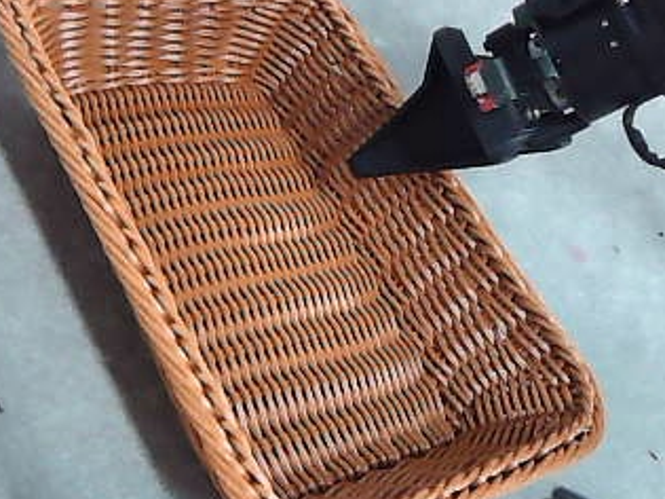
If I'm looking through this camera, how far away is the basket at (461, 489)?

~37 centimeters

Would point (32, 470) be more than 60 centimeters from the camera in this shot?

no

What's the 3D distance point (119, 113) to the basket at (461, 489)?

~25 centimeters

Is the gap between the camera and point (119, 113) smaller than 100 centimeters?

yes

Camera distance of point (41, 1)?

~43 centimeters

How far does the camera sit from point (5, 250)?

~41 centimeters

Distance of point (176, 72) from the lens?

~51 centimeters

